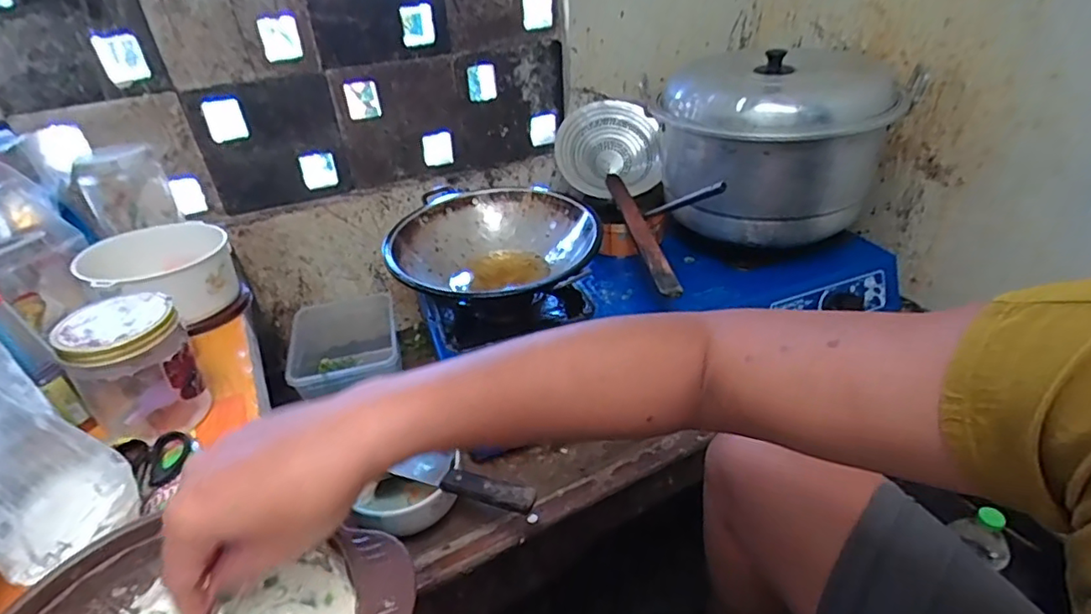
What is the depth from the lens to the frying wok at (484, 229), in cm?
88.2
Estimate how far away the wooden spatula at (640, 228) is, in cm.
91.3
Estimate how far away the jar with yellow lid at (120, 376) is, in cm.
51.4
